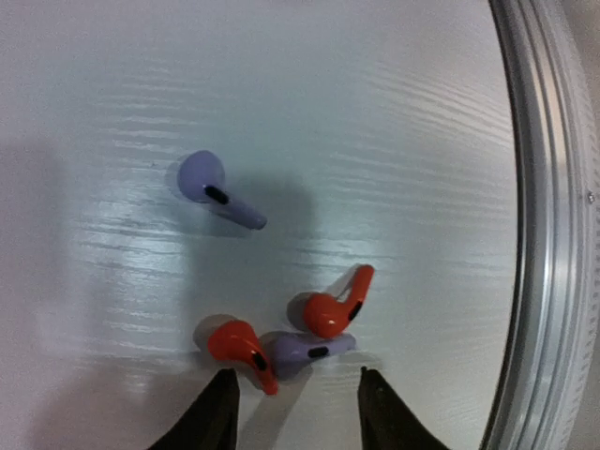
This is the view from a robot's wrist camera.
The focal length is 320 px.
Point to a lavender earbud, then give the depth in millimetres.
305,350, 98mm
How far into the scene is pixel 355,332, counting from the camera, in millimetres? Leave out the unit.
116
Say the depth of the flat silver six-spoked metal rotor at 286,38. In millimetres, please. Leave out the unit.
no flat silver six-spoked metal rotor in view
